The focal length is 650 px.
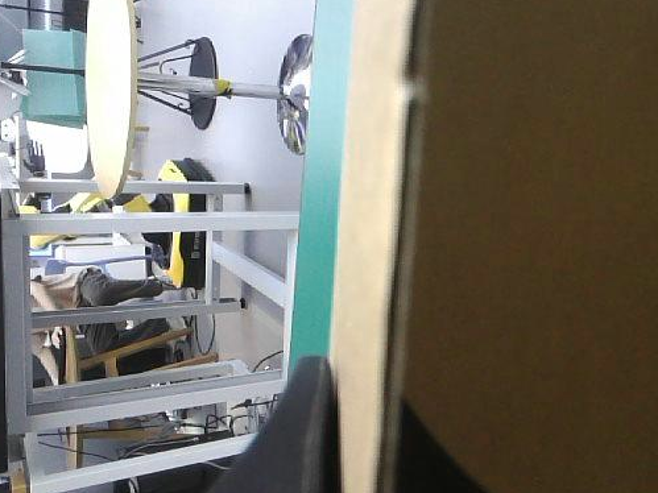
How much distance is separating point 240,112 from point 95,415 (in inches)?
60.64

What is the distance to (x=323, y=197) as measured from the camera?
57.2cm

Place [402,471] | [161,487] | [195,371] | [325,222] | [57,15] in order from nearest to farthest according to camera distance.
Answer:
[402,471] → [325,222] → [161,487] → [195,371] → [57,15]

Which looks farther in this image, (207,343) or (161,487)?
(207,343)

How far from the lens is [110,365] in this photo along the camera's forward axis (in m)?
3.251

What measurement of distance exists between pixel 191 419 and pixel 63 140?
1.649 metres

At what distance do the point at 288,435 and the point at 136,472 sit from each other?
6.377 feet

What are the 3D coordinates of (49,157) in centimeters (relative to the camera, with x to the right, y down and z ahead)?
(-147.4, -47.2, 347.7)

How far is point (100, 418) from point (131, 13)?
1.155 m

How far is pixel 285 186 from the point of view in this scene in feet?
8.235

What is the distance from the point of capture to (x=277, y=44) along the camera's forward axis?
247.1 centimetres

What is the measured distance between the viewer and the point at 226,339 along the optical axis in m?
3.083

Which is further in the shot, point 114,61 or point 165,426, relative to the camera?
point 165,426

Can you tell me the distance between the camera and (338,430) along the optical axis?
0.099 meters

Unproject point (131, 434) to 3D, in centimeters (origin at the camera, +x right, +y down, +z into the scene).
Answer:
(-83.2, 79.2, 279.5)

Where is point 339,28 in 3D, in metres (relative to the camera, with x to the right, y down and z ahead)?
(0.009, -0.180, 0.535)

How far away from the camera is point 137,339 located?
135.35 inches

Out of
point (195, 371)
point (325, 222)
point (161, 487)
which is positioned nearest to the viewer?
point (325, 222)

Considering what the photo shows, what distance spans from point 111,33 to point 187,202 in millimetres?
1117

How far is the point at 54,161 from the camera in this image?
3.483 m

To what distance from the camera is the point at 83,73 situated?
3.322 m

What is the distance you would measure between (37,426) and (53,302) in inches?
70.60

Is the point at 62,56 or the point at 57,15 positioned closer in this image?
the point at 62,56
